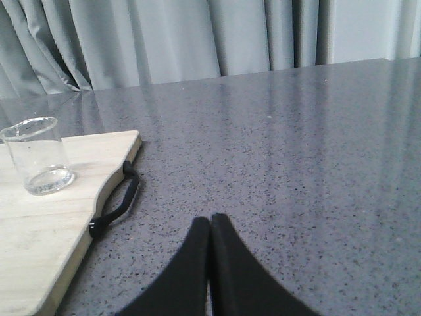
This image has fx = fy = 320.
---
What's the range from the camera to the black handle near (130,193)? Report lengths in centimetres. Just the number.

30.0

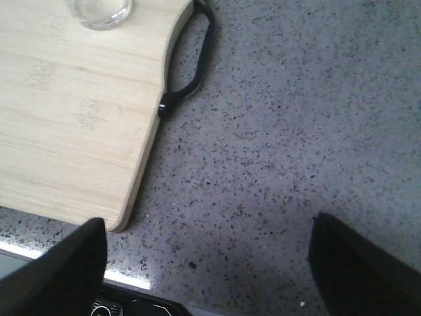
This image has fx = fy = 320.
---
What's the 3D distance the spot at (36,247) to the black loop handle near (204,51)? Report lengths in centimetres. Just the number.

17.2

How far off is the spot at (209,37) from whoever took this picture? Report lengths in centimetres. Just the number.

24.1

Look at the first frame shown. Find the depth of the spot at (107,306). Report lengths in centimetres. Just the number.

20.2

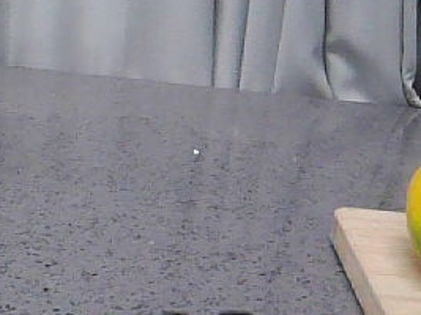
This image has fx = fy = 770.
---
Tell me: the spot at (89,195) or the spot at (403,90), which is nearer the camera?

spot at (89,195)

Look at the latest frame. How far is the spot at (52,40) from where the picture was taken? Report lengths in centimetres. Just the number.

73.0

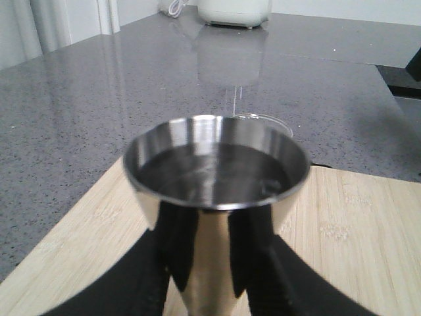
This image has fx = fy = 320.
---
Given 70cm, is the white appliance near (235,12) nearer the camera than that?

no

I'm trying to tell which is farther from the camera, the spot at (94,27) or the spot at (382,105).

spot at (94,27)

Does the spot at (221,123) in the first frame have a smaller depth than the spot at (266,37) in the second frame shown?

no

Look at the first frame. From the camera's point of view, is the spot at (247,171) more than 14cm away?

yes

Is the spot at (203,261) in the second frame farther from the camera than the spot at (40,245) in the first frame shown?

no

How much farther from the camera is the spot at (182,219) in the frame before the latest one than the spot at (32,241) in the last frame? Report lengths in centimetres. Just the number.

20.3

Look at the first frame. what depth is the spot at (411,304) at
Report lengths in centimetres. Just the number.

18.0

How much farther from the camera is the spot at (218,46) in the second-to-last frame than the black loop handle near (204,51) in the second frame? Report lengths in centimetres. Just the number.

50.5

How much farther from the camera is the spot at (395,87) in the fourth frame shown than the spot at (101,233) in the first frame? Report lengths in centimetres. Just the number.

43.5

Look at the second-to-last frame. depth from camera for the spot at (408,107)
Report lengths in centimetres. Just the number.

75.0

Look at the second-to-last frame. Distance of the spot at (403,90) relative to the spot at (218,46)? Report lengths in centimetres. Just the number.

18.2

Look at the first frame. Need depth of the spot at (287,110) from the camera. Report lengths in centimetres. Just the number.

48.3

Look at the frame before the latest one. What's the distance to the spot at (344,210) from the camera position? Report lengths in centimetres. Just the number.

42.6

